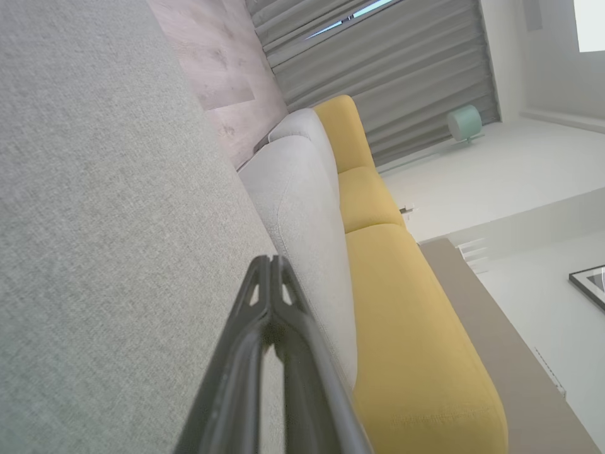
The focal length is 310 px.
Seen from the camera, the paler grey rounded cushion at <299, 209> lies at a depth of 74 cm.
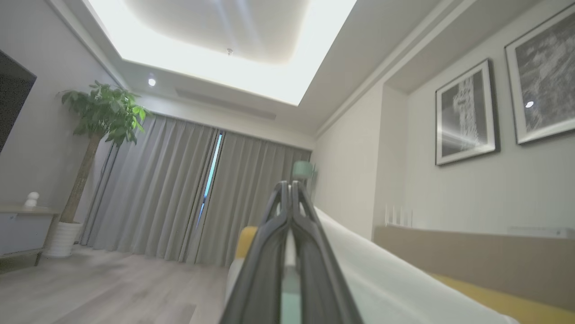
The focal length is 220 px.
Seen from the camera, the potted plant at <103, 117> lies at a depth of 234 cm.
